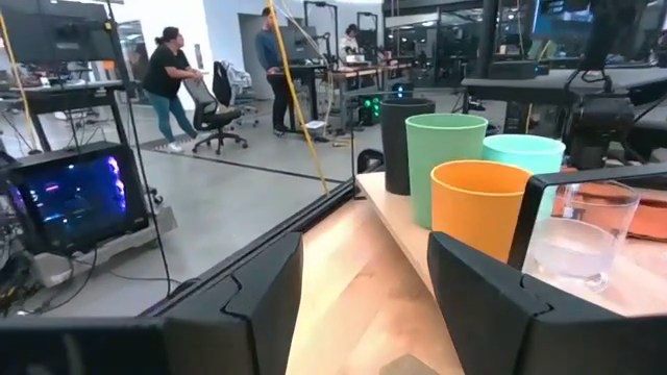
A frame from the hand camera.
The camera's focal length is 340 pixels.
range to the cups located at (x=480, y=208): 0.24 m
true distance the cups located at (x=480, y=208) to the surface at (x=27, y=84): 2.77 m
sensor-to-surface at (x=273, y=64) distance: 4.69 m
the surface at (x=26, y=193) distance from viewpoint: 1.63 m
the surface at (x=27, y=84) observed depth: 2.05 m
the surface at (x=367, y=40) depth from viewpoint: 5.30 m
